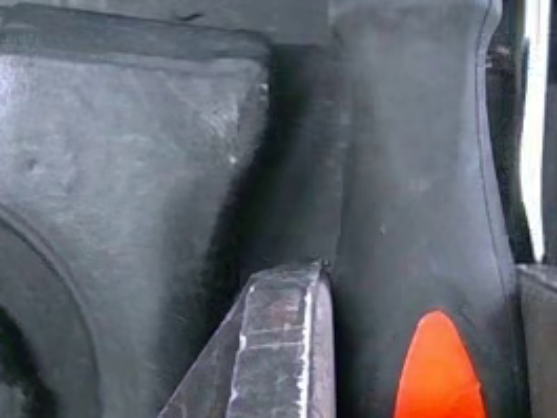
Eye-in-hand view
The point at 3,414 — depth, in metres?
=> Approx. 0.096m.
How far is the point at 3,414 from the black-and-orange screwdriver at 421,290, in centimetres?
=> Approx. 4.9cm.
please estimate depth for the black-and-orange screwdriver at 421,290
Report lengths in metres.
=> Approx. 0.086m.
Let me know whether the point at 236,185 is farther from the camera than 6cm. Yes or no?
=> Yes.
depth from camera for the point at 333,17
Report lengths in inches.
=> Approx. 3.8in.
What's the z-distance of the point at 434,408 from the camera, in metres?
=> Approx. 0.082m.
